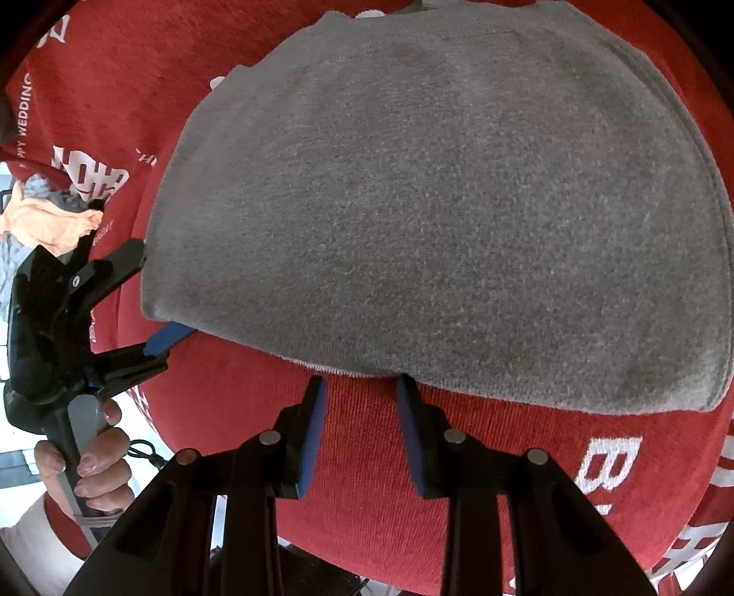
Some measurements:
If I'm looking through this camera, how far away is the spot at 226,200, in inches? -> about 6.3 inches
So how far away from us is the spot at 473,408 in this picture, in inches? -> about 4.3 inches
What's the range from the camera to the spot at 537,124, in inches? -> about 3.3 inches
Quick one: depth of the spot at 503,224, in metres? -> about 0.097 metres
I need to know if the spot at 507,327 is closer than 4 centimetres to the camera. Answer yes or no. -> no
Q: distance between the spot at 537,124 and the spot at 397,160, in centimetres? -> about 6.9 centimetres
